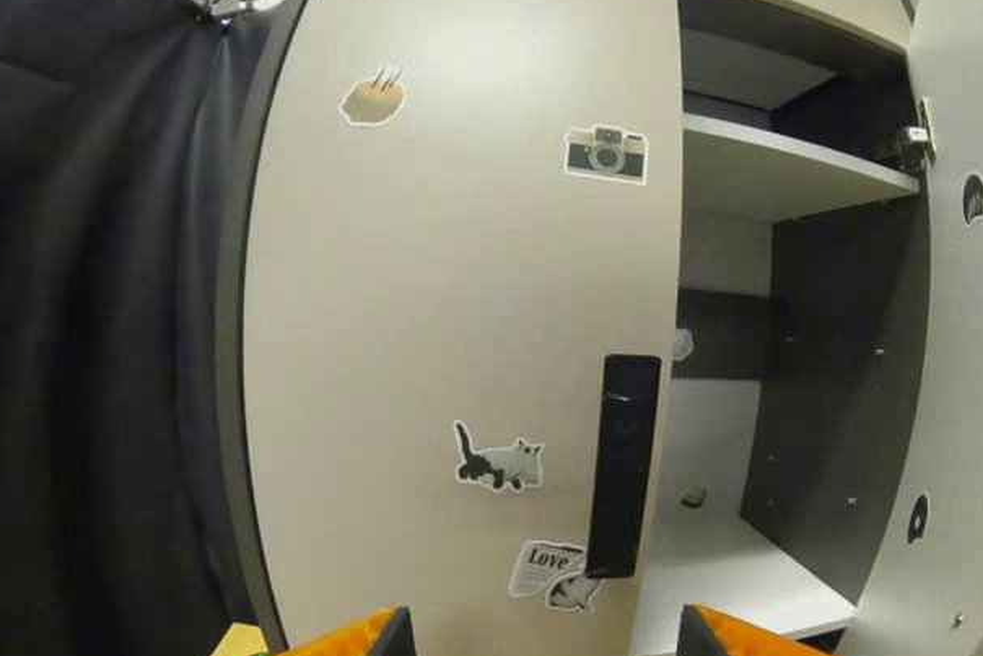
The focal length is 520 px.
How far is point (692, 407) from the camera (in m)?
0.587
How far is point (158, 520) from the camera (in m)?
0.632
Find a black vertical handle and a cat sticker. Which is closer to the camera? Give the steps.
Black vertical handle: at (629, 370), depth ~ 25.4 cm
Cat sticker: at (505, 467), depth ~ 29.5 cm
Comparison: 25.4 < 29.5
Answer: black vertical handle
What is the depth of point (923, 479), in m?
0.330
